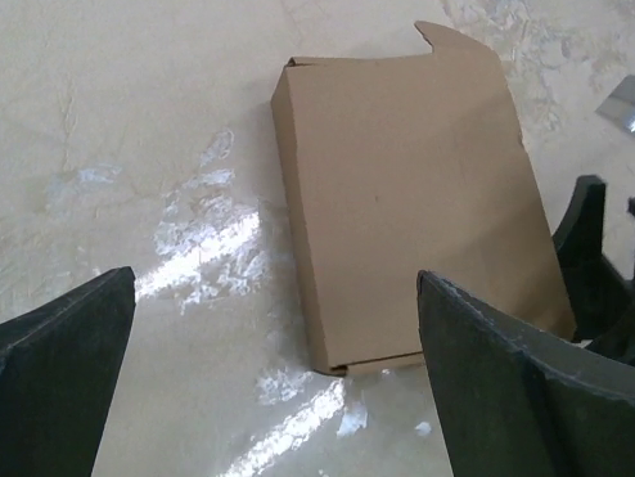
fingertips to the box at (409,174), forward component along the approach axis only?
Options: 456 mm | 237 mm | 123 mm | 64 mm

123 mm

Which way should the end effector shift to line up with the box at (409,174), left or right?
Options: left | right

right

